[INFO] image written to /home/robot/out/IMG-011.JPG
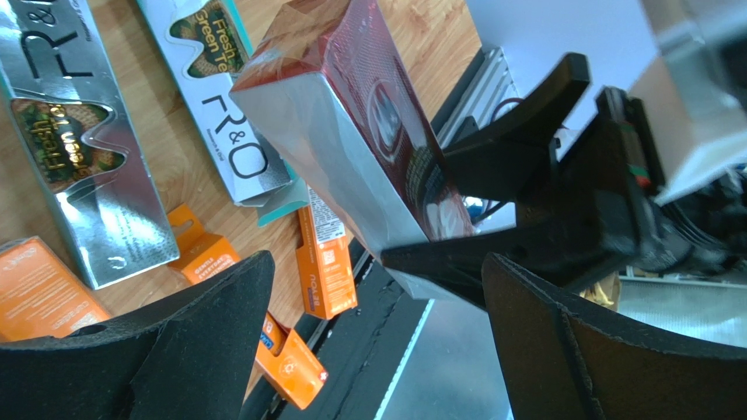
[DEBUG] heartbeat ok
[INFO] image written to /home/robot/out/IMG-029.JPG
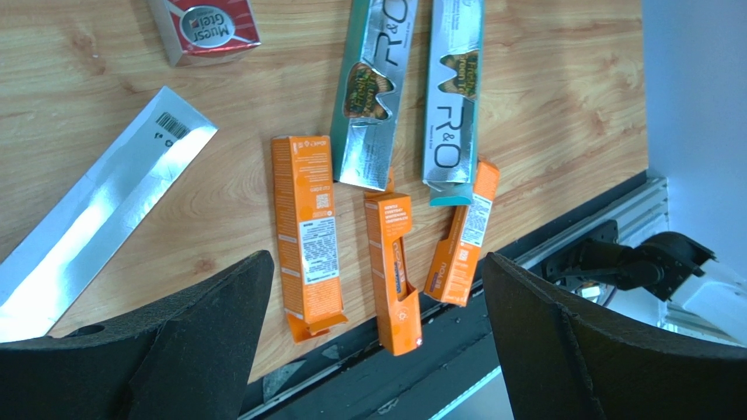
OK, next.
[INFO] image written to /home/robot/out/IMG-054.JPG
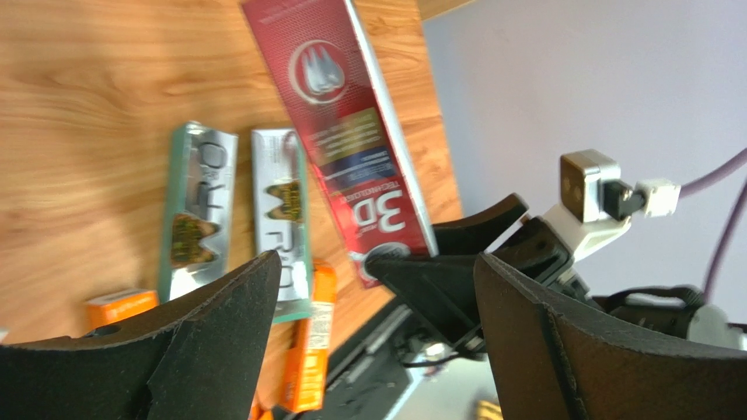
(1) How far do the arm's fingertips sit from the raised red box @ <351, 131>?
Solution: 0.103m.
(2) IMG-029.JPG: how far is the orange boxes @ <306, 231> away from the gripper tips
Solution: 0.174m.
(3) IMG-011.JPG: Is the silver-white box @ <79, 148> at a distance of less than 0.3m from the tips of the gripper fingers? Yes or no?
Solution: Yes.
